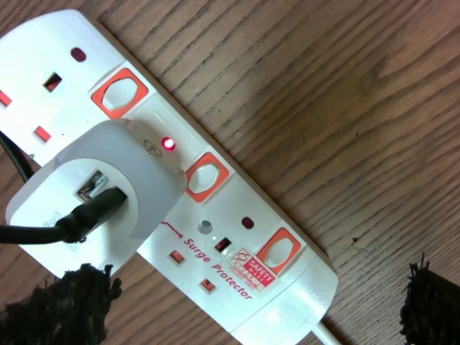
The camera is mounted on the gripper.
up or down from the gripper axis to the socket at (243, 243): Down.
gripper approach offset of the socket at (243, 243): 5.7 centimetres.
